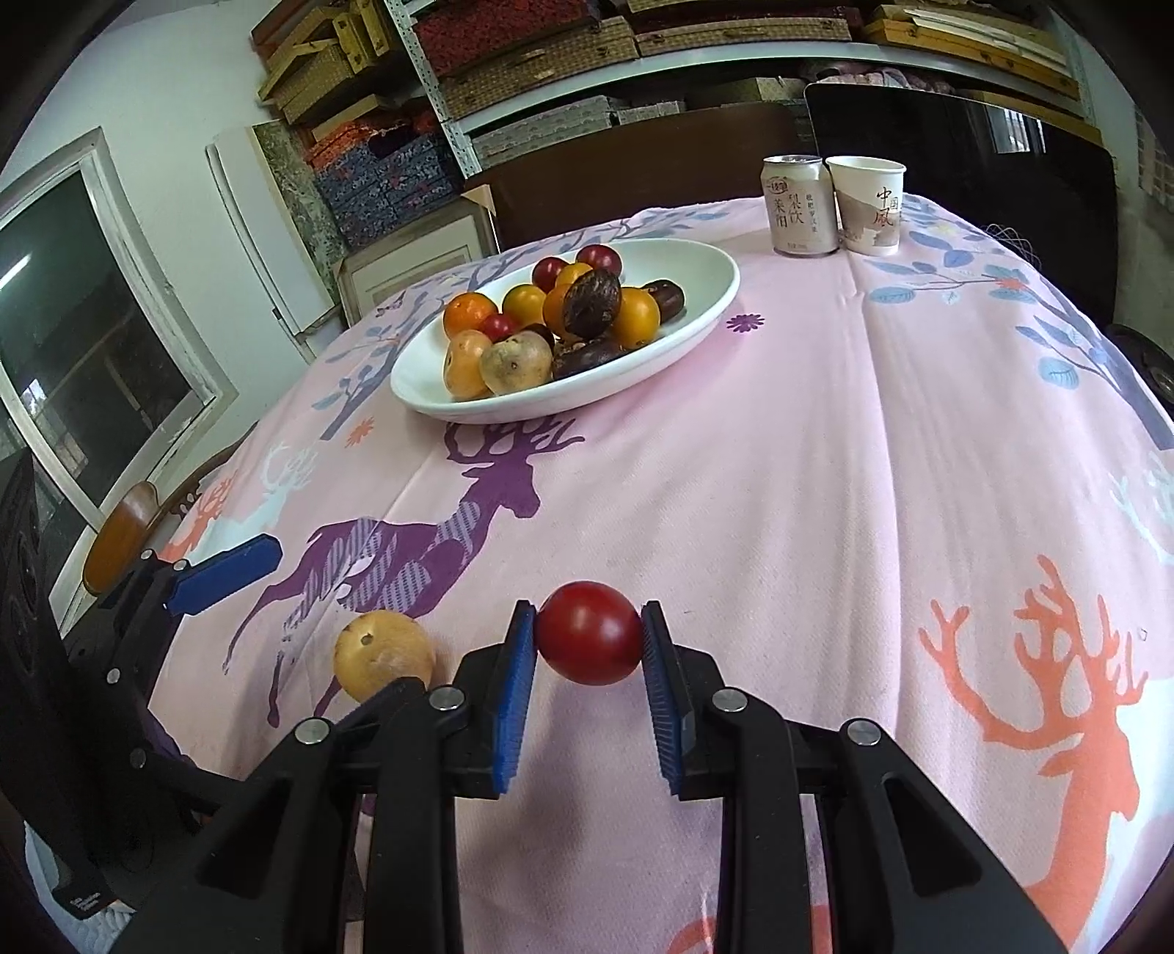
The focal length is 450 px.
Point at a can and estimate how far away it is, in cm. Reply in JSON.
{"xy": [797, 183], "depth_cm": 27.6}
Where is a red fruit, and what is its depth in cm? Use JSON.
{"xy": [588, 634], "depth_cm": 11.2}
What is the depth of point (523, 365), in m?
0.238
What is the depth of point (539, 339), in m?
0.242
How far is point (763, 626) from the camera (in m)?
0.137
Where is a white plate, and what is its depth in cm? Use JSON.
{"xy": [703, 269], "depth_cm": 29.7}
